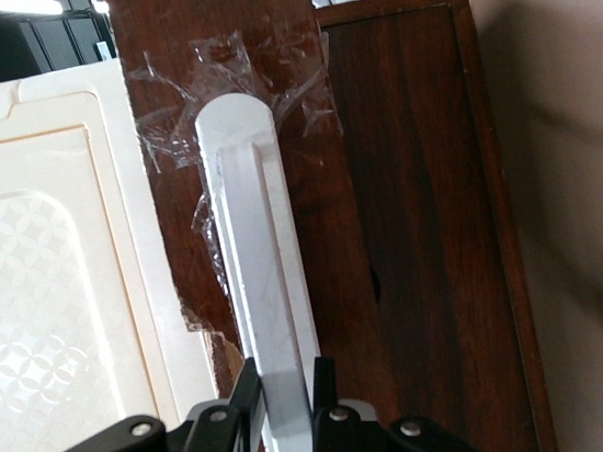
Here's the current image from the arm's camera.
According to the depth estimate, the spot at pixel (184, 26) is 0.161 meters from the camera.
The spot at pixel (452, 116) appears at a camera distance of 0.265 meters.
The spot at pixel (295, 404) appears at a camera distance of 0.143 meters.
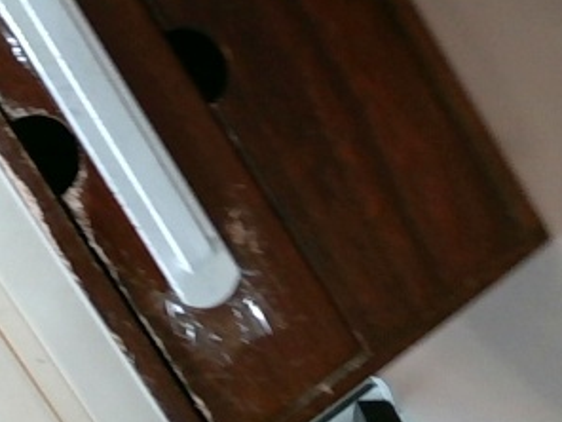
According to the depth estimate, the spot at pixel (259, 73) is 0.348 meters from the camera.
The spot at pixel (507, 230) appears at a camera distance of 0.398 meters.
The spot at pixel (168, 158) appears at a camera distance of 0.323 meters.
